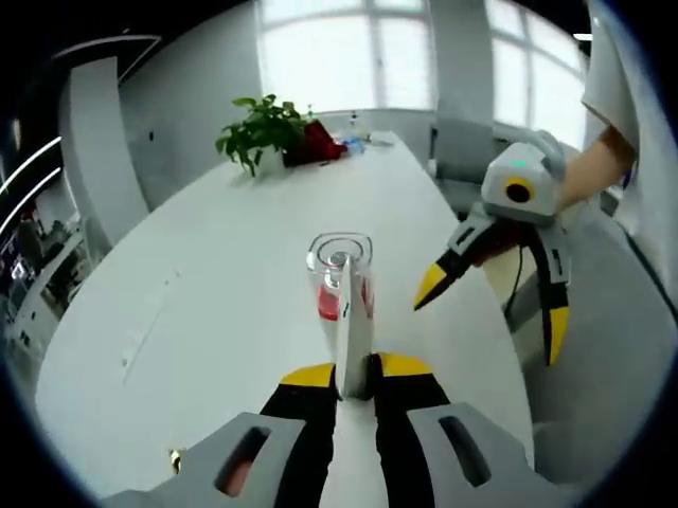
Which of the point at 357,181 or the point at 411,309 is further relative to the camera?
the point at 357,181

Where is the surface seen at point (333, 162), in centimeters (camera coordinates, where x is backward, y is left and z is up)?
(-90.4, 4.6, 38.5)

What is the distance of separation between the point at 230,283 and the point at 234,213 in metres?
0.306

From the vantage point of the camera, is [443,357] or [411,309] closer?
[443,357]

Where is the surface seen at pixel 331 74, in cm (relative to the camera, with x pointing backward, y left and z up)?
(-170.8, 12.7, 176.1)

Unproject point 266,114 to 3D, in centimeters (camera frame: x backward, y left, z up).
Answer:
(-69.7, 29.2, 52.0)

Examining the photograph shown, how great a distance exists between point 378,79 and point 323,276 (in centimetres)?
236.6

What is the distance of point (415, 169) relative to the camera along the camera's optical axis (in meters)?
0.765

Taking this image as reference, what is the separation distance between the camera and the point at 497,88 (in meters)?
1.486

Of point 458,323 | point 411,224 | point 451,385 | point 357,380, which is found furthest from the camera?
point 411,224

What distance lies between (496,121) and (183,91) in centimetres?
363.7

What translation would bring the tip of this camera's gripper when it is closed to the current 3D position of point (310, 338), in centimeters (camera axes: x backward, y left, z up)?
(-14.8, 4.0, -5.9)

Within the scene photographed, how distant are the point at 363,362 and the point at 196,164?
10.220ft

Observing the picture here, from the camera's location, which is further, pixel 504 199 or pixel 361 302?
pixel 504 199

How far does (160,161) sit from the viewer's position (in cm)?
217.5

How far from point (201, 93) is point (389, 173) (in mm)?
2584

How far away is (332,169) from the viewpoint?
81.7 centimetres

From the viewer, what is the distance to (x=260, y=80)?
172.2 cm

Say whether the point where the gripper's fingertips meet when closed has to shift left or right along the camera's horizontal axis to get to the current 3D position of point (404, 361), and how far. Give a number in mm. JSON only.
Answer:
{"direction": "right", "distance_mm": 30}

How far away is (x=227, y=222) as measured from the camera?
553 mm

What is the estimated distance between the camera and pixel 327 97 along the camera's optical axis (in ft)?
6.127

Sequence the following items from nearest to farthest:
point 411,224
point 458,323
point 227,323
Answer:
point 458,323, point 227,323, point 411,224

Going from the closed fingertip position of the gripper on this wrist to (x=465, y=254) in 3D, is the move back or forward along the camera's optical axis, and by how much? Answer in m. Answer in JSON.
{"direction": "forward", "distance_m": 0.075}

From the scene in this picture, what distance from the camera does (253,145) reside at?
0.733 metres

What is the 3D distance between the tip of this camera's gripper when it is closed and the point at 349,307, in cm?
4.6

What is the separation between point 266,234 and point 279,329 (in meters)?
0.259

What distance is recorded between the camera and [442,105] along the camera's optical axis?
1746 mm
